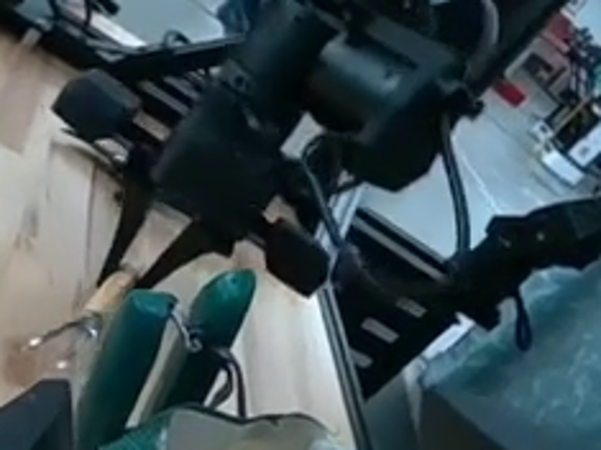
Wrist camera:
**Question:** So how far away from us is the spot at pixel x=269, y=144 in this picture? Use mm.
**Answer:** Roughly 455 millimeters

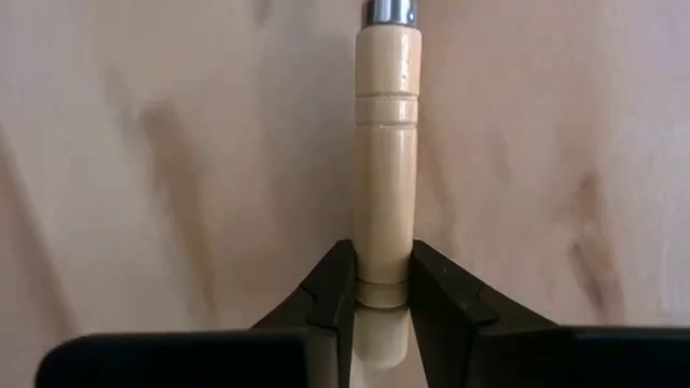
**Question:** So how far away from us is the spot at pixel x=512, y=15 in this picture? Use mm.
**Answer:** Roughly 106 millimeters

